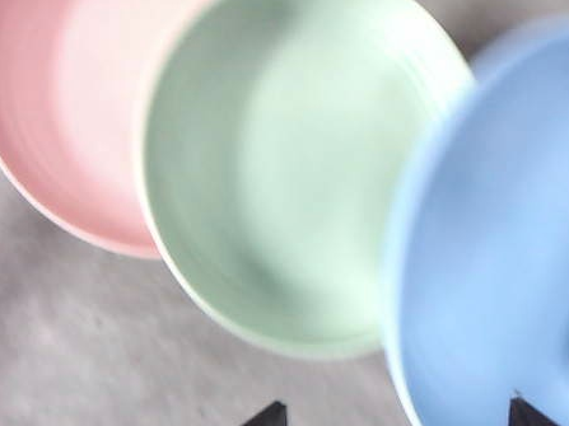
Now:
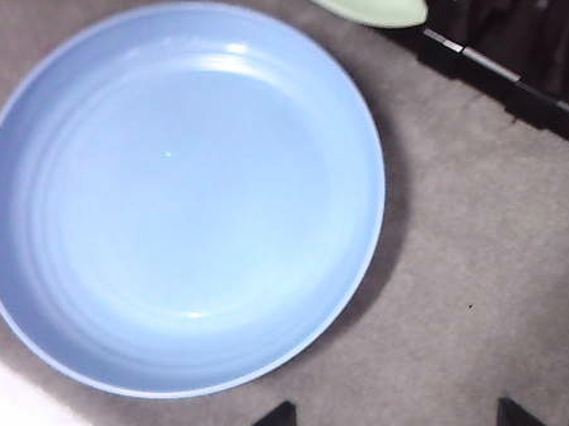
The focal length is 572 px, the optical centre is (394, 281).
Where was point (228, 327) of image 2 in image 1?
out of view
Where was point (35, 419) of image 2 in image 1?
out of view
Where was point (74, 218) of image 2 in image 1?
out of view
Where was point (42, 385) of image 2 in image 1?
out of view
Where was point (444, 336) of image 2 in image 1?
out of view
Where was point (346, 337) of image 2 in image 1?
out of view
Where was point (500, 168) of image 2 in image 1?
out of view
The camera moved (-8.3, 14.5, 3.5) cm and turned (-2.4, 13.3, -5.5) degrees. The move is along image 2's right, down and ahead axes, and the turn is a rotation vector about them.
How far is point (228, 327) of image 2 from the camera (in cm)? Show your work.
Match in image 1: out of view, so can't triangulate
Depth ≈ 28.7 cm
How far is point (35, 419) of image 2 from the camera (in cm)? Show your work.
Match in image 1: out of view, so can't triangulate
Depth ≈ 28.7 cm
